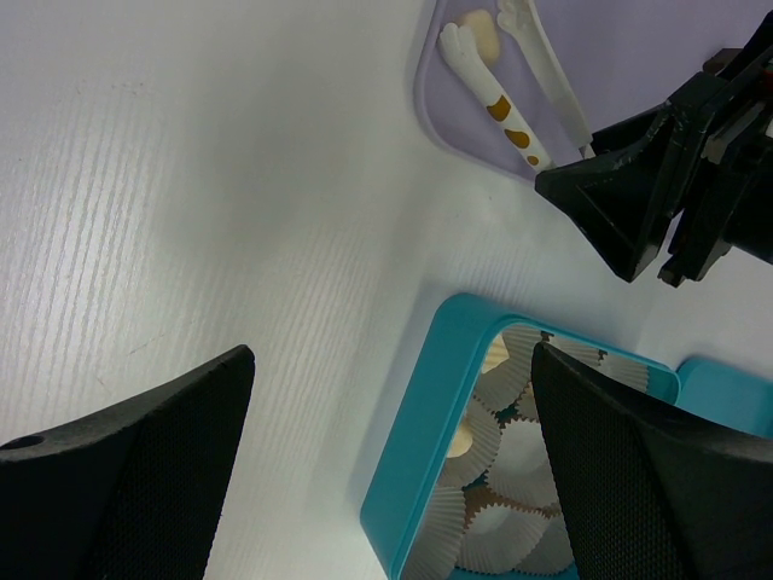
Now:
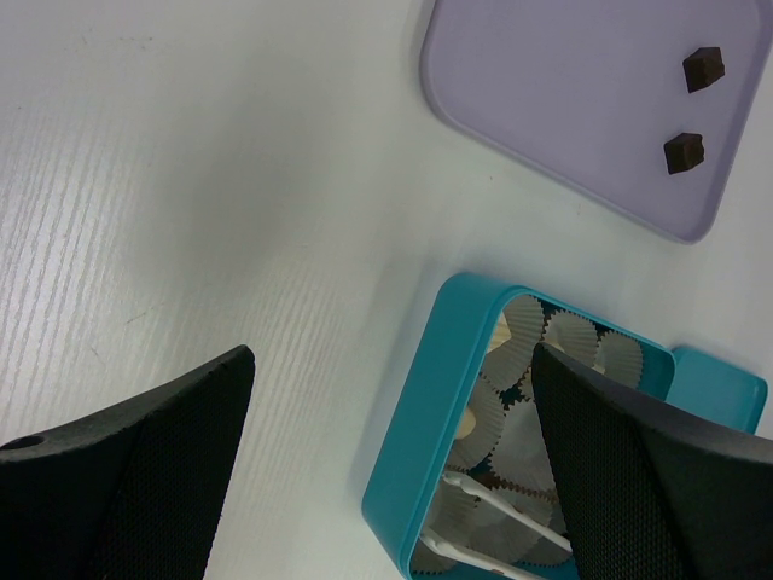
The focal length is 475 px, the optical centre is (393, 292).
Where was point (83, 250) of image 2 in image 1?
[90, 286]
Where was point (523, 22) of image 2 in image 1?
[526, 39]
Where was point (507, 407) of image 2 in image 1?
[504, 426]
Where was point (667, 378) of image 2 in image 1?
[672, 395]
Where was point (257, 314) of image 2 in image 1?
[256, 340]
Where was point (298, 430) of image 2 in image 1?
[298, 446]
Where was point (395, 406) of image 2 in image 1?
[393, 422]
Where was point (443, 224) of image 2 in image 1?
[441, 247]
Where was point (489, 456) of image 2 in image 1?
[486, 472]
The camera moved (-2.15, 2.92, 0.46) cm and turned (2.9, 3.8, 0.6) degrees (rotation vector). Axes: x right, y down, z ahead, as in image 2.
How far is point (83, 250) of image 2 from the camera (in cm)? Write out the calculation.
Same point in image 1: (90, 286)
Lens distortion: small
Corrected for the turn = (90, 286) rotated by (-2.9, -3.8, -0.6) degrees = (43, 314)
Shift in y = 314 - 250 = 64 px
Pixels from centre = 314 - 292 = 22 px
Depth = (focal length × move down - pixels from centre × move ahead) / shift = (475 × 2.92 - 22 × 0.46) / 64 = (1387 - 10.12) / 64 = 1376.88 / 64 = 21.5 cm
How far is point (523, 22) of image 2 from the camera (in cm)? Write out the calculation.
Same point in image 1: (526, 39)
Lens distortion: small
Corrected for the turn = (526, 39) rotated by (-2.9, -3.8, -0.6) degrees = (487, 72)
Shift in y = 72 - 22 = 50 px
Pixels from centre = 72 - 292 = -220 px
Depth = (focal length × move down - pixels from centre × move ahead) / shift = (475 × 2.92 - (-220) × 0.46) / 50 = (1387 - (-101.2)) / 50 = 1488.2 / 50 = 29.8 cm
